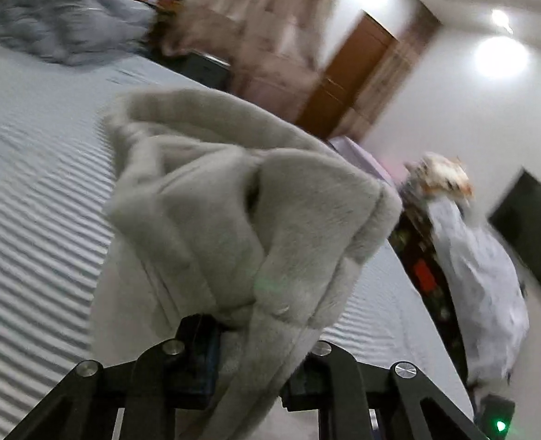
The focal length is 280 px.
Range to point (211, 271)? Approx. 9.6 centimeters
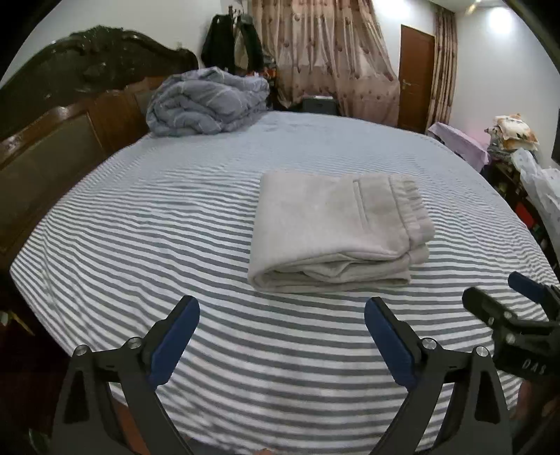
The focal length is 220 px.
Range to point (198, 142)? Approx. 76.8 centimeters
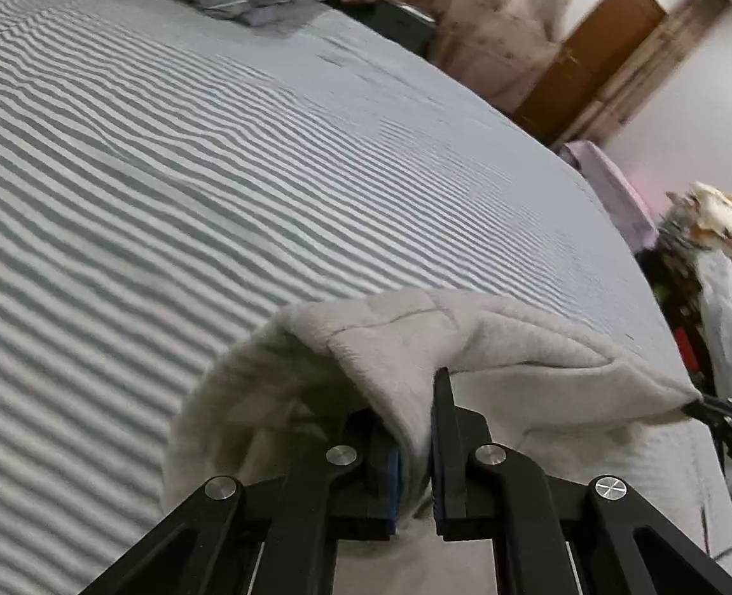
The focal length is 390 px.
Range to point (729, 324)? Approx. 123.2 centimeters
